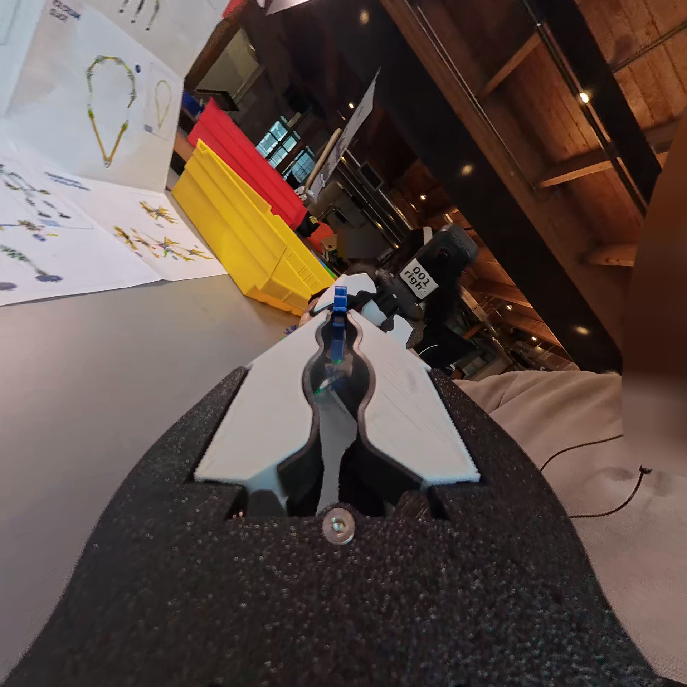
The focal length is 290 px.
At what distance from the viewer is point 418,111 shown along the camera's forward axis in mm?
3532

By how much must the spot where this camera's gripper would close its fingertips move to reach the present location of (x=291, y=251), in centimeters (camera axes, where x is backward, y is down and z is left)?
(-48.5, -18.9, 11.4)

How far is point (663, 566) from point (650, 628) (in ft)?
0.136

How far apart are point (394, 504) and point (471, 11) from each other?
4.534 m

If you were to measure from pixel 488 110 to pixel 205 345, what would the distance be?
4.497 meters

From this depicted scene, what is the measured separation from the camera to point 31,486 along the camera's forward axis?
11.2 centimetres

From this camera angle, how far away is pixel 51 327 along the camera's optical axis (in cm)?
16.4

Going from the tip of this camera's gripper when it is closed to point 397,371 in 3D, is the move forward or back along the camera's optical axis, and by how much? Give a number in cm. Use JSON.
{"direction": "back", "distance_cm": 5.8}

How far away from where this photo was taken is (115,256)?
0.257m

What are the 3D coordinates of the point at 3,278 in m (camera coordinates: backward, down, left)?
(-0.162, -0.036, 0.192)

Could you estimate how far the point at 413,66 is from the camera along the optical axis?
10.830ft

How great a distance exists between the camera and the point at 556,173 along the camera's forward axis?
10.689ft

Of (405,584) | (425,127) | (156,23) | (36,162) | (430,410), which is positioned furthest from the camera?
(425,127)

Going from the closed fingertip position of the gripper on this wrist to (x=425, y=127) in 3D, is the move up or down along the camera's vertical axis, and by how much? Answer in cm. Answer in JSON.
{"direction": "up", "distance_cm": 267.7}

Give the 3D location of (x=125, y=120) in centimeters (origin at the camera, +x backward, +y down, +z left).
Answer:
(-32.3, -25.0, 24.5)

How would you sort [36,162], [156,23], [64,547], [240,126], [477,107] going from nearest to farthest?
[64,547]
[36,162]
[156,23]
[477,107]
[240,126]

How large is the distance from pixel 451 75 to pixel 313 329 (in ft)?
14.754

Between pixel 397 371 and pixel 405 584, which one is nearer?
pixel 405 584

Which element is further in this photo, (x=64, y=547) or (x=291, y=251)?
(x=291, y=251)

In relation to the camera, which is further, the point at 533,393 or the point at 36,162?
the point at 533,393

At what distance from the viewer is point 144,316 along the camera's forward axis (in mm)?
233

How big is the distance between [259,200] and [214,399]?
0.665 metres

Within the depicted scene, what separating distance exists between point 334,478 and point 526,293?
499.8cm

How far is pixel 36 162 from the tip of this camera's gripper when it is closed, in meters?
0.336

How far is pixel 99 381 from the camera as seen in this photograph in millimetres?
163

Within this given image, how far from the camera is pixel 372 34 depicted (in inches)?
128.97

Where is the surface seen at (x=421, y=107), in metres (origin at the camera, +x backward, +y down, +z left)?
(-3.496, -2.858, -0.944)
